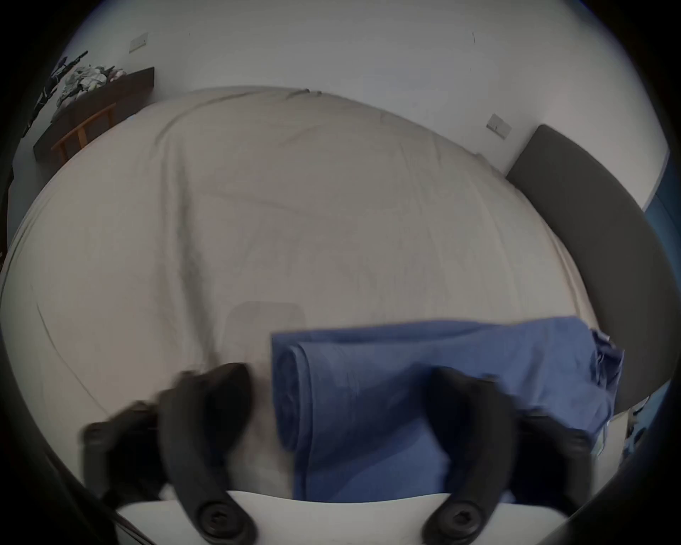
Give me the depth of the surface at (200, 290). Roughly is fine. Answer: About 112 millimetres.
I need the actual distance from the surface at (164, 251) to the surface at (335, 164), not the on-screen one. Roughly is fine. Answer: About 228 millimetres.
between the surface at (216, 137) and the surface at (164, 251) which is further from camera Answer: The surface at (216, 137).
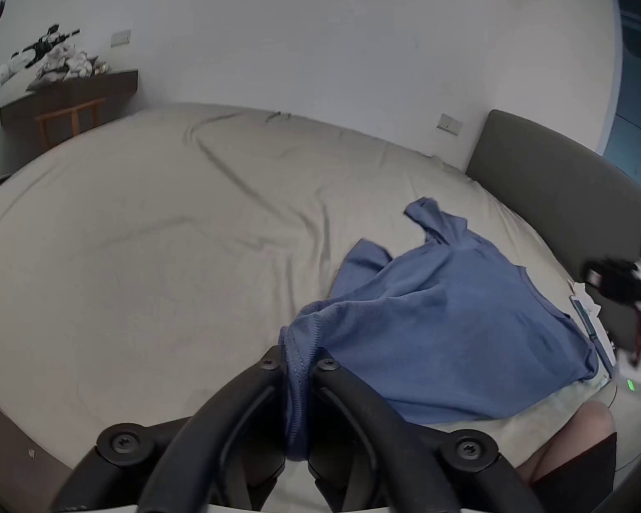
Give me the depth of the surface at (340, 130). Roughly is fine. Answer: About 1152 millimetres.
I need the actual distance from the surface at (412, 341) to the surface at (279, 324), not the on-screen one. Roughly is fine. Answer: About 153 millimetres.
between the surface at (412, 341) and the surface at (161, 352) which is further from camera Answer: The surface at (412, 341).
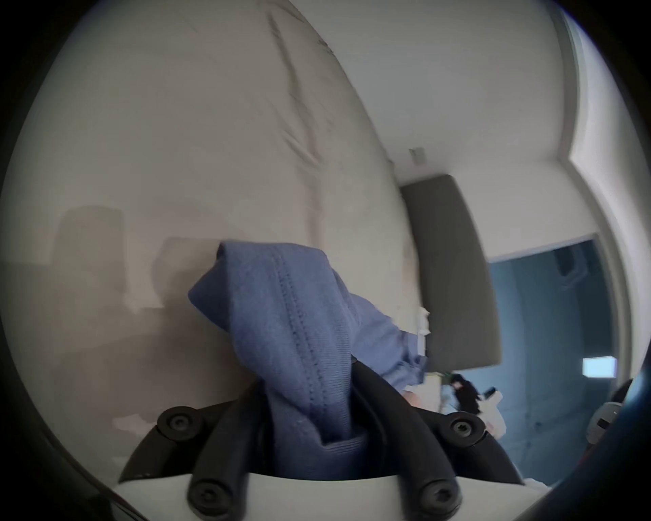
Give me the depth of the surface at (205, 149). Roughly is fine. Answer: About 107 millimetres.
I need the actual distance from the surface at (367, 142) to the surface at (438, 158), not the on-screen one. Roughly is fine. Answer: About 1043 millimetres.
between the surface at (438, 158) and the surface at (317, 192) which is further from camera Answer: The surface at (438, 158).
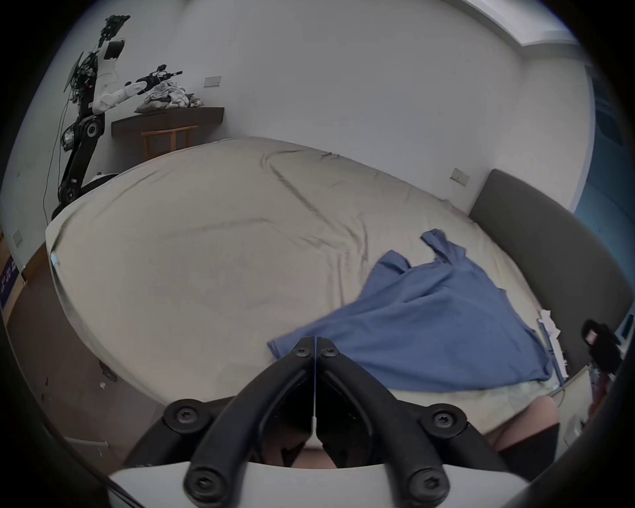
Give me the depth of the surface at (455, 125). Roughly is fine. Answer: About 932 millimetres.
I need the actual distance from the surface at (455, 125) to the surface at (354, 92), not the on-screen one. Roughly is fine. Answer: About 795 millimetres.
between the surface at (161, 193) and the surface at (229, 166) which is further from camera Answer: The surface at (229, 166).
